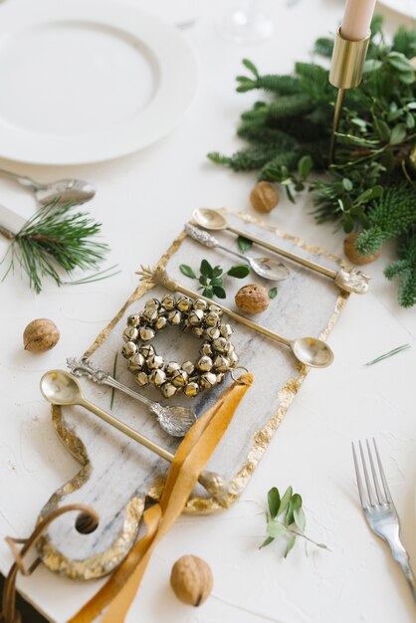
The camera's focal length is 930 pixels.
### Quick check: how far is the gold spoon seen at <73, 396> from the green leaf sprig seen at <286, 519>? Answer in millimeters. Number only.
180

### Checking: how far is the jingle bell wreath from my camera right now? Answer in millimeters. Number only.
691

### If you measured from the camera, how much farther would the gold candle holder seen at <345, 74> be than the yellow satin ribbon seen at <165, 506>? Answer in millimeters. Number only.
123

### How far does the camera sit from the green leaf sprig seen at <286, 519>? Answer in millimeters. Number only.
664

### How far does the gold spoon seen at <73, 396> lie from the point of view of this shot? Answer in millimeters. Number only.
691

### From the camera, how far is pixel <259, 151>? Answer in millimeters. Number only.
874

